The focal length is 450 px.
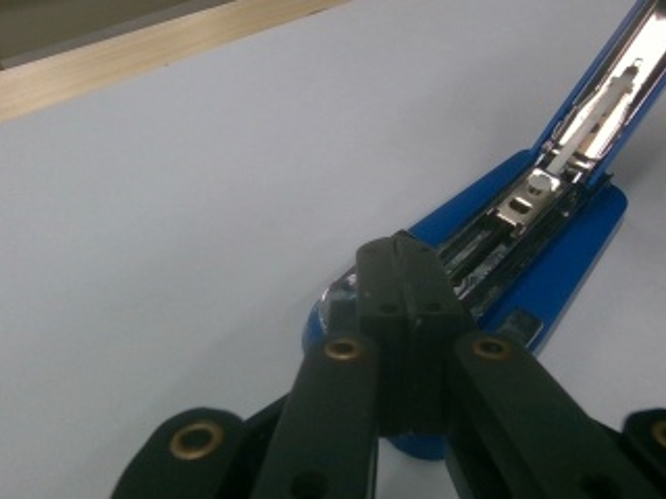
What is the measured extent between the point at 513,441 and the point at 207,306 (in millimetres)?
113

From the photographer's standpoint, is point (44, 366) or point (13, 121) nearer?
point (44, 366)

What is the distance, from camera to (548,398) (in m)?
0.06

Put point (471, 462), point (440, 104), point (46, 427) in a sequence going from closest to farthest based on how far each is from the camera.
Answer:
point (471, 462), point (46, 427), point (440, 104)

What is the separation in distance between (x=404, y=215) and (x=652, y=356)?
94 mm

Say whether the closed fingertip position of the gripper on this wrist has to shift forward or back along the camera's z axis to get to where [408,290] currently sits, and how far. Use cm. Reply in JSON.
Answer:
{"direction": "back", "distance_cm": 2.6}

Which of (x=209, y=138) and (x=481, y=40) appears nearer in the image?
(x=209, y=138)

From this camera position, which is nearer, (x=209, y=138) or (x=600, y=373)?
(x=600, y=373)

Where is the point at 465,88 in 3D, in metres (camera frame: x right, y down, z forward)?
(0.072, -0.087, 0.242)

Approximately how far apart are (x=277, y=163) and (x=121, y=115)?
0.276ft

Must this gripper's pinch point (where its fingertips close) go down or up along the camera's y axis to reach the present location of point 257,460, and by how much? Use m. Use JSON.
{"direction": "down", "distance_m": 0.022}

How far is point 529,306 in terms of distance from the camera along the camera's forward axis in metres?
0.14

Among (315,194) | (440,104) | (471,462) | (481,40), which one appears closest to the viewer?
(471,462)

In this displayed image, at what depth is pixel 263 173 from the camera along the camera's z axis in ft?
0.63

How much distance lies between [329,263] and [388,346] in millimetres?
81

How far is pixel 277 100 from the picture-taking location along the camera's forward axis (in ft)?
0.75

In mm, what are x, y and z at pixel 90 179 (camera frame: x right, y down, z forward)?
(-99, -29, 187)

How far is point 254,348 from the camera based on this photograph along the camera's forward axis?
0.452 ft

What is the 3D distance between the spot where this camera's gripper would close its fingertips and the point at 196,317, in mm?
66

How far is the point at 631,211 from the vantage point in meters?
0.18

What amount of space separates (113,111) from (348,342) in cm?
19.8

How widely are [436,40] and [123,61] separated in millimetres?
203

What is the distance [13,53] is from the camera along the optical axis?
1.13 m

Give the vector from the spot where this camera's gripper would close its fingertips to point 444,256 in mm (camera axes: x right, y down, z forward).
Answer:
(17, -6, 10)

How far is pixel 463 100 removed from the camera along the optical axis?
0.766ft

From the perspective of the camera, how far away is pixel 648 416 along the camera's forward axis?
0.06 meters

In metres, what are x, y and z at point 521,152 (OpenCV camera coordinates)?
(0.079, -0.041, 0.186)
